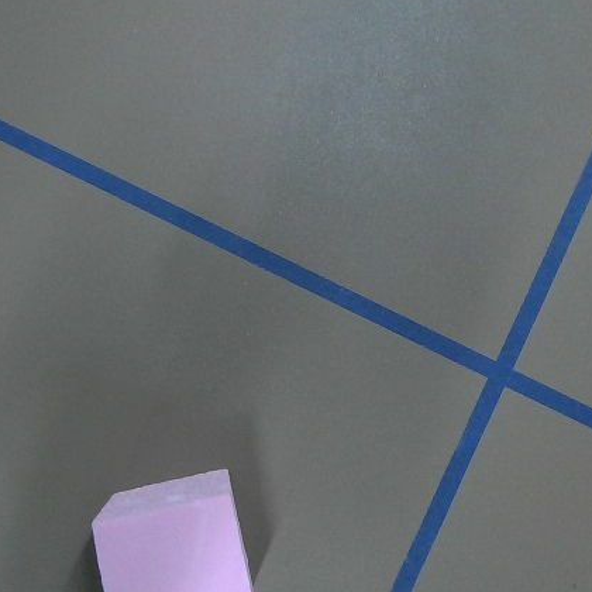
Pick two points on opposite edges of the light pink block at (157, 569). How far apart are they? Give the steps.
Physical size ≈ 6.0 cm
Edge pixels: (103, 580), (244, 553)
Apparent size = √((244 - 103)² + (580 - 553)²) = 144 px
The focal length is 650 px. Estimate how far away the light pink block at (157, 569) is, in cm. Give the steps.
Depth = focal length × physical size / apparent size = 650 × 6.0 / 144 = 27.1 cm
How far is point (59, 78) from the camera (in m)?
0.351
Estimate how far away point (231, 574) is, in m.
0.276
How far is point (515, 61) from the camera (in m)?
0.360
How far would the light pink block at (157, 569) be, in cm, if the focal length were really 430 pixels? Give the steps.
Depth = focal length × physical size / apparent size = 430 × 6.0 / 144 = 17.9 cm
